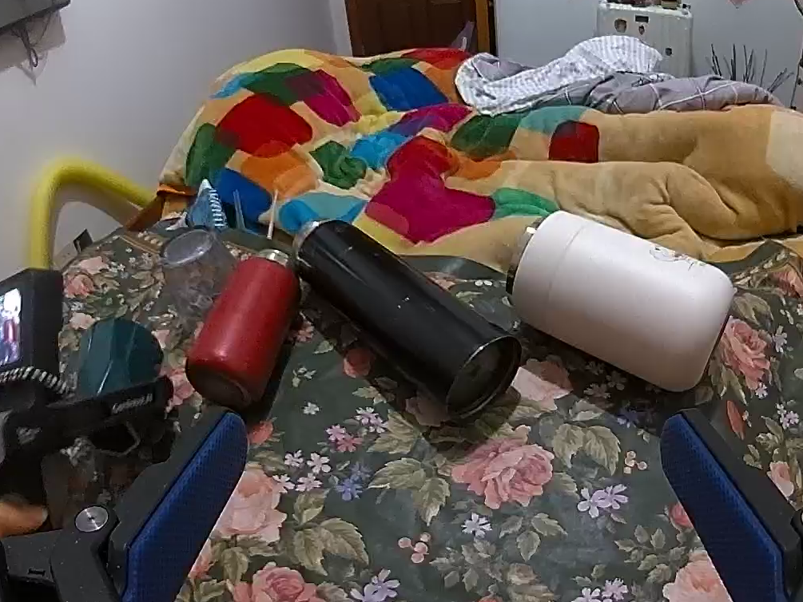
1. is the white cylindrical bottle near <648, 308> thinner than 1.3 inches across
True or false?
false
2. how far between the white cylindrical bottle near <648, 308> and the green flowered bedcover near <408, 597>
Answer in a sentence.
I'd say 8 inches.
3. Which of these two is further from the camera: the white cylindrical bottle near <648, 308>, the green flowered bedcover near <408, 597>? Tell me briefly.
The white cylindrical bottle, by depth.
